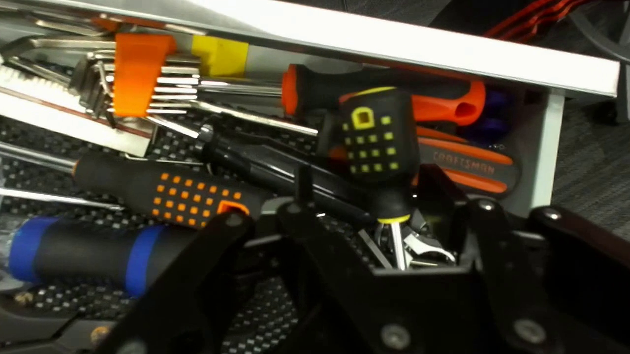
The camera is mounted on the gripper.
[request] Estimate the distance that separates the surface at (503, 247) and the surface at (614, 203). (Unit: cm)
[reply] 129.2cm
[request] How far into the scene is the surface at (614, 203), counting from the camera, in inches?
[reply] 42.4in
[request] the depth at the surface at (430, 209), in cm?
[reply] 15.3cm
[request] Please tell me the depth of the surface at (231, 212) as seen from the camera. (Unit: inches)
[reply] 4.6in
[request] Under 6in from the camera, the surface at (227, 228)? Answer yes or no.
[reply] yes
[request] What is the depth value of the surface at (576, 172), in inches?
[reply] 42.4in
